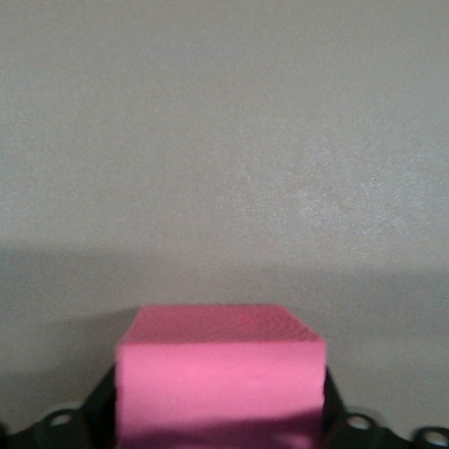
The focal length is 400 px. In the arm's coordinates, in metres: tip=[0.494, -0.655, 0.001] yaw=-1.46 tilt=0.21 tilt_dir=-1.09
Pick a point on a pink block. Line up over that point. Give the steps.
Pink block: at (220, 361)
Spot straight below the gripper: (221, 391)
Offset right in the picture ≈ -0.006 m
Offset up in the picture ≈ 0.029 m
Picture right, in the arm's axes = (cos(yaw), sin(yaw)) = (cos(-1.46), sin(-1.46)) = (0.111, -0.994)
Picture up, in the arm's axes = (-sin(yaw), cos(yaw)) = (0.994, 0.111)
Move = offset right · picture right + offset up · picture up = -0.006 · (0.111, -0.994) + 0.029 · (0.994, 0.111) = (0.028, 0.009) m
Goal = tip + move = (0.494, -0.655) + (0.028, 0.009) = (0.522, -0.646) m
Length of the move = √(0.028² + 0.009²) = 0.029 m
Lined up before moving (within 0.02 m)? 0.029 ≥ 0.02, so no
